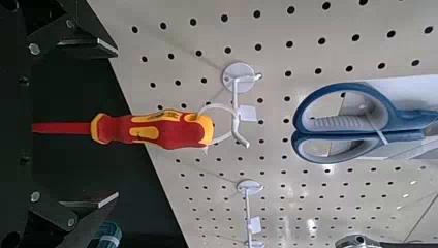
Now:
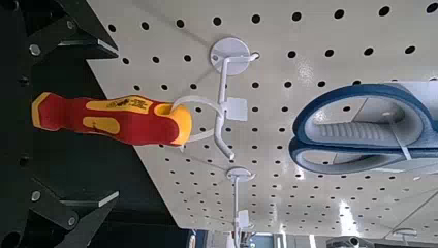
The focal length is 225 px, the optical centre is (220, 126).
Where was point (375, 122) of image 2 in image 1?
[355, 115]
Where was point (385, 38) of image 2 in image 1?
[360, 58]
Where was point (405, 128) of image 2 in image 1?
[377, 117]
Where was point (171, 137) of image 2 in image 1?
[199, 138]
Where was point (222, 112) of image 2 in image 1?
[237, 115]
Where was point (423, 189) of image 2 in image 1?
[421, 194]
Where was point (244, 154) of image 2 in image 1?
[253, 166]
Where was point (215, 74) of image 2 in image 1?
[227, 93]
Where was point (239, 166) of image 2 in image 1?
[248, 178]
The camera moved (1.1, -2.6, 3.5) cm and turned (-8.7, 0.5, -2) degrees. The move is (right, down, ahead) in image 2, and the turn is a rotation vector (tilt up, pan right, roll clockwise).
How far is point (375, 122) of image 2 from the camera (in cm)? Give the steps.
Same point in image 1: (355, 115)
Lens distortion: small
Corrected for the turn = (355, 115) rotated by (8.7, -0.5, 2) degrees = (356, 85)
Parallax in y = 85 − 122 = -37 px
Pixels from centre = 85 − 126 = -41 px
Depth = (focal length × move down − pixels from centre × move ahead) / parallax = (225 × (-2.6) − (-41) × 3.5) / (-37) = (-585 − (-143.5)) / (-37) = -441.5 / (-37) = 11.9 cm
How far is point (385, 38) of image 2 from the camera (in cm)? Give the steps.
Same point in image 1: (360, 58)
Lens distortion: small
Corrected for the turn = (360, 58) rotated by (8.7, -0.5, 2) degrees = (368, 24)
Parallax in x = 368 − 385 = -17 px
Pixels from centre = 368 − 220 = 148 px
Depth = (focal length × move right − pixels from centre × move ahead) / parallax = (225 × 1.1 − 148 × 3.5) / (-17) = (247.5 − 518) / (-17) = -270.5 / (-17) = 15.9 cm
